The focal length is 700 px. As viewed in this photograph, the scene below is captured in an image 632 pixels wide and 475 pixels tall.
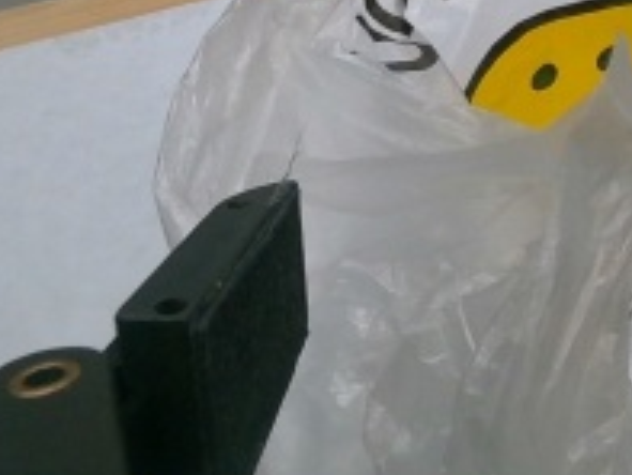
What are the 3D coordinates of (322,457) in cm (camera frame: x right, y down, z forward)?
(0.3, 6.3, 20.7)

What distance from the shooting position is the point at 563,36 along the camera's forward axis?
22.1 cm

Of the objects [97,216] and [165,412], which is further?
[97,216]

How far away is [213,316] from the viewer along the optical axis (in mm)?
72

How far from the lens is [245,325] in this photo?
0.267 ft

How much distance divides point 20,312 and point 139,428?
0.23m

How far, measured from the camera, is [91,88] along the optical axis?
0.39m

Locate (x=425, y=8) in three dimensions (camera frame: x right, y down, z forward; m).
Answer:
(0.034, -0.071, 0.211)

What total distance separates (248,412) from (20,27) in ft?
1.50

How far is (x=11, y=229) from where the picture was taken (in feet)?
1.05

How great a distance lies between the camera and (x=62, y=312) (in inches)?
11.15

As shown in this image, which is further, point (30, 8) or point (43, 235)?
point (30, 8)

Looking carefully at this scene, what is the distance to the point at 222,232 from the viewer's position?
0.09 meters

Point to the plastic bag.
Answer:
(527, 287)

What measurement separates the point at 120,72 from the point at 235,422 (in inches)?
13.69

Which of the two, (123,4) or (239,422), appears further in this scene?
(123,4)

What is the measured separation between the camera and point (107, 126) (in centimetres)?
36.1

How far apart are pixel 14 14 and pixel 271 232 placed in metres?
0.47
